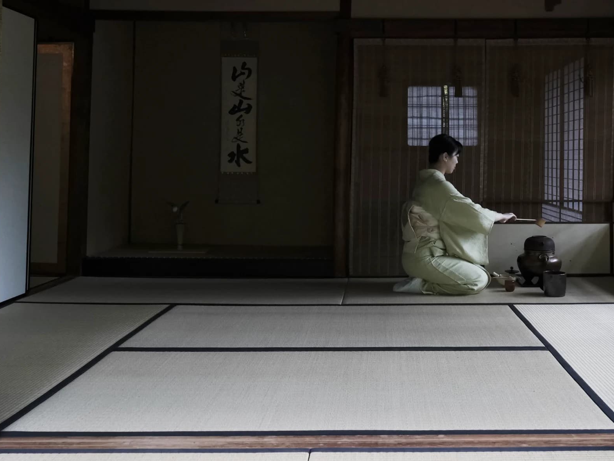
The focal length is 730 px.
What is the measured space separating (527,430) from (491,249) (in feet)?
11.9

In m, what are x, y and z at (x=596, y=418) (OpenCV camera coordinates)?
(0.97, 0.63, 2.38)

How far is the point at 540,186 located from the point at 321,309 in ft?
7.84

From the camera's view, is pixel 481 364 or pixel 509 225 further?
pixel 509 225

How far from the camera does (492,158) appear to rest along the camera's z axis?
5.75 metres

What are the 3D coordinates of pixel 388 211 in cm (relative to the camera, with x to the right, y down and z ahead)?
(66, -15, 584)

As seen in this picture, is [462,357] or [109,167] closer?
[462,357]

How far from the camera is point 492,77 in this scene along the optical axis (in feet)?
18.8

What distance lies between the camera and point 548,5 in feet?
18.5

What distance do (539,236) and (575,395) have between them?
9.07 ft

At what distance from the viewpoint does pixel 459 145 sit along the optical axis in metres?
5.27

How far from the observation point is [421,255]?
509cm

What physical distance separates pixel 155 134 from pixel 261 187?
1168 millimetres

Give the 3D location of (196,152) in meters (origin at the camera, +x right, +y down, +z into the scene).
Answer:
(-1.08, -0.77, 7.27)

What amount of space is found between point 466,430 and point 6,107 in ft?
11.8

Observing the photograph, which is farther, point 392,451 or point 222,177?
point 222,177

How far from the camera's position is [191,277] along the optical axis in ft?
19.5

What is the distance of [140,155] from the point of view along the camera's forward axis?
7.29 meters

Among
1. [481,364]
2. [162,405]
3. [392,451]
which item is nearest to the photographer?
[392,451]

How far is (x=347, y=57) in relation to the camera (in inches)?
227

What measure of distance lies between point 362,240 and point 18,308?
2610 millimetres

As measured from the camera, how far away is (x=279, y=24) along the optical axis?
712 cm

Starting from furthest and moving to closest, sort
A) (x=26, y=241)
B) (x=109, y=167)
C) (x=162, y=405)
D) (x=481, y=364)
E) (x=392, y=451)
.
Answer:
(x=109, y=167), (x=26, y=241), (x=481, y=364), (x=162, y=405), (x=392, y=451)
